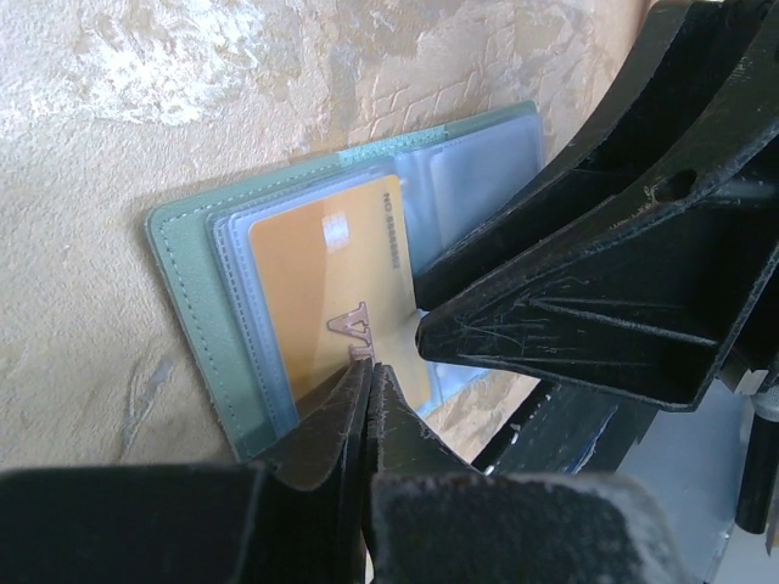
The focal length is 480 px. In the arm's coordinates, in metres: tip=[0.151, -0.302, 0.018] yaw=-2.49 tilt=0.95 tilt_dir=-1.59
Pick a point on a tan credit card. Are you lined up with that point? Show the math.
Tan credit card: at (323, 273)
Where the gripper would land if lowered vertically: (350, 366)
Offset right in the picture ≈ -0.014 m
Offset up in the picture ≈ 0.032 m
Picture right, in the arm's axes = (cos(yaw), sin(yaw)) = (cos(-2.49), sin(-2.49)) = (-0.795, -0.606)
Picture up, in the arm's axes = (-sin(yaw), cos(yaw)) = (0.606, -0.795)
Move = offset right × picture right + offset up × picture up = -0.014 × (-0.795, -0.606) + 0.032 × (0.606, -0.795) = (0.031, -0.017) m
Goal = tip + move = (0.151, -0.302) + (0.031, -0.017) = (0.182, -0.319) m
Length of the move = √(0.031² + (-0.017)²) = 0.035 m
Lined up (within 0.02 m)? 0.035 ≥ 0.02, so no
